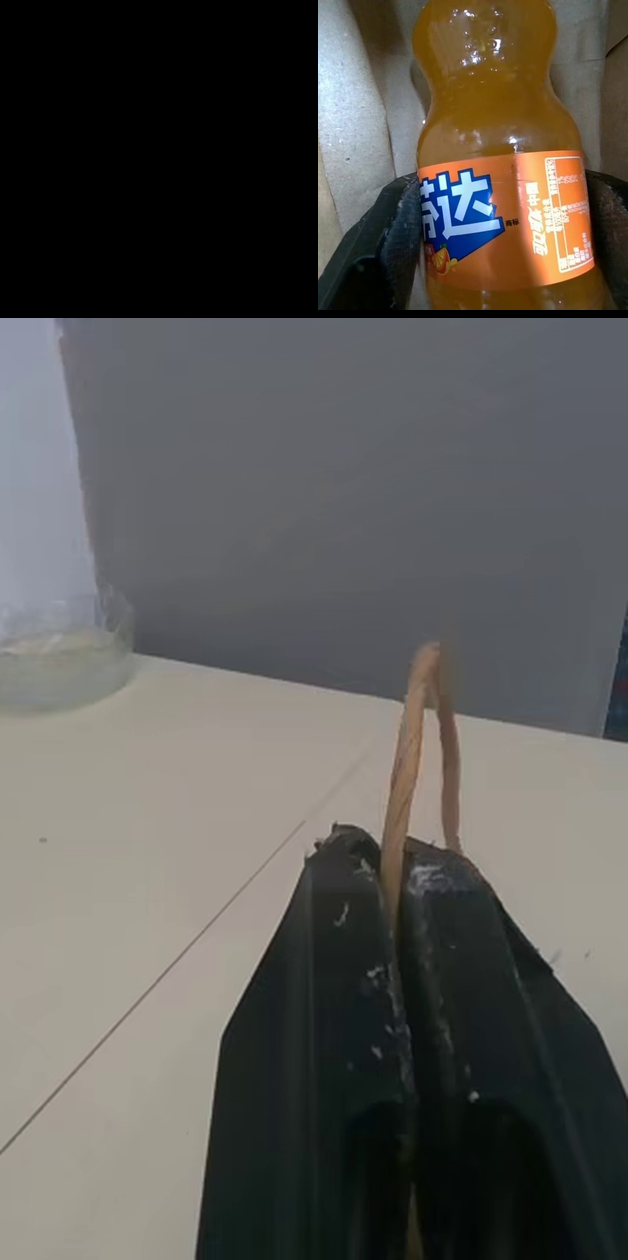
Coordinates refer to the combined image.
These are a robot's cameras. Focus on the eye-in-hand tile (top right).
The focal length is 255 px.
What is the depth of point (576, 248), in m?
0.07
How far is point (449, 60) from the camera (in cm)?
8.3
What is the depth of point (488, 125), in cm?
7.5
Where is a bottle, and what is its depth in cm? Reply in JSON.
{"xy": [498, 168], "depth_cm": 7.1}
